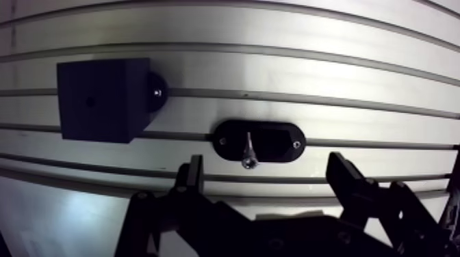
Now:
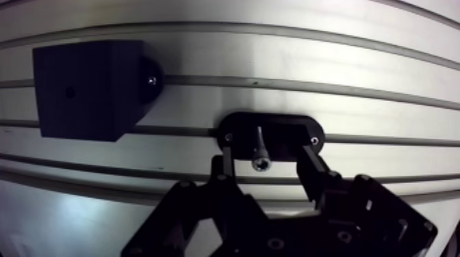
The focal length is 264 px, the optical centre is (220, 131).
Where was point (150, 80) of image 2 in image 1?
[156, 93]
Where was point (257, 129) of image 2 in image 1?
[246, 134]
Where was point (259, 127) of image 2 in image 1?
[248, 132]
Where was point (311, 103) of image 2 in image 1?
[294, 112]
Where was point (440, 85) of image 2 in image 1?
[414, 94]
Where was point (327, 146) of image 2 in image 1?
[308, 149]
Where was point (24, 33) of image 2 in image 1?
[41, 47]
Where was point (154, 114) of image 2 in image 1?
[159, 121]
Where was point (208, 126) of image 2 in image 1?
[205, 132]
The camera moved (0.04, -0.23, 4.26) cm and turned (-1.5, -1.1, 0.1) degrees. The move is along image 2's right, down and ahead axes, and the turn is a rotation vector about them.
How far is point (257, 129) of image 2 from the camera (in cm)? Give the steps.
Same point in image 1: (246, 134)
Lens distortion: small
With the camera's turn undone = (246, 134) rotated by (1.5, 1.1, -0.1) degrees = (251, 127)
Parallax in x = 251 - 257 = -6 px, too small to triangulate
Depth by eye ~ 23.7 cm
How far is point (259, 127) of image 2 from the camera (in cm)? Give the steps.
Same point in image 1: (248, 132)
Lens distortion: small
With the camera's turn undone = (248, 132) rotated by (1.5, 1.1, -0.1) degrees = (253, 125)
Parallax in x = 253 - 259 = -6 px, too small to triangulate
Depth by eye ~ 23.8 cm
